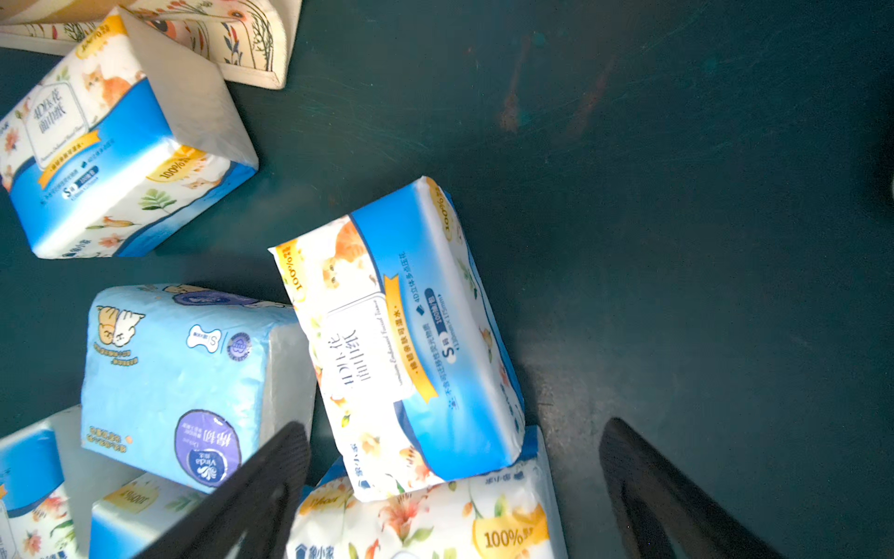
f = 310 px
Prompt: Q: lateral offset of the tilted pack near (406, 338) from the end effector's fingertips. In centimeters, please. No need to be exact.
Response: Left: 2 cm.

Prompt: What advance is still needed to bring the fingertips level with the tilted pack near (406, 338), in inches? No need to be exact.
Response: 2 in.

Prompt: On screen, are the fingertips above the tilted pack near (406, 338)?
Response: No.

